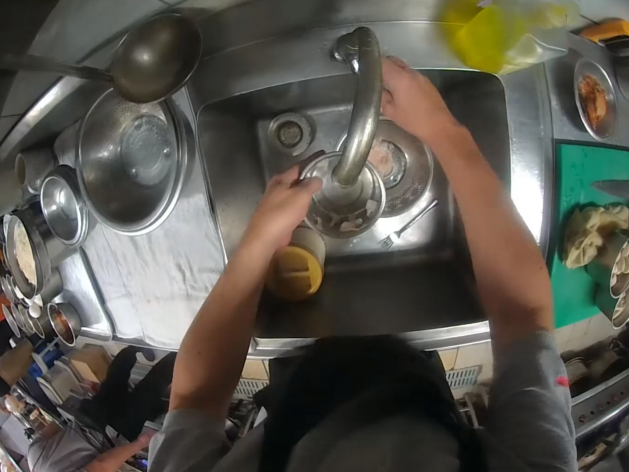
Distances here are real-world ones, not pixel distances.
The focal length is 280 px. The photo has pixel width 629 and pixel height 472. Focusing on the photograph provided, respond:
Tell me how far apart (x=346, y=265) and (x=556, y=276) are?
58.7cm

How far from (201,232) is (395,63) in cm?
41.1

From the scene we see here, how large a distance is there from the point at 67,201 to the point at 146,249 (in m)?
0.221

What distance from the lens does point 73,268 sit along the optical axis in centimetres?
58.0

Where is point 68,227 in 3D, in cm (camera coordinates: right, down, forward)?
(-52.8, -2.4, 43.8)

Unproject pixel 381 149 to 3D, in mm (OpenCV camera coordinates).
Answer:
(156, -202, 630)

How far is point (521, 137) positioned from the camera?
36.2 centimetres

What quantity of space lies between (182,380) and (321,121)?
2.055 feet

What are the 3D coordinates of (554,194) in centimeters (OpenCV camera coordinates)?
(42.7, -7.8, 36.3)

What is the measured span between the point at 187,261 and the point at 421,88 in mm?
485

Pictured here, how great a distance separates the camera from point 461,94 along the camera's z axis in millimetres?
481

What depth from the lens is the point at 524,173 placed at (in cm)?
38.3

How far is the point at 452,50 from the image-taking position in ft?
1.098

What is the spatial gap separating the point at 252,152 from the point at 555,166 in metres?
0.669

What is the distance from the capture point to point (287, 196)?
35.3cm

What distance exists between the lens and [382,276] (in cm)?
85.0

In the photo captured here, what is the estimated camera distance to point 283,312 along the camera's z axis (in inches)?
27.08

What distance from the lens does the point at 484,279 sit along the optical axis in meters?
0.273
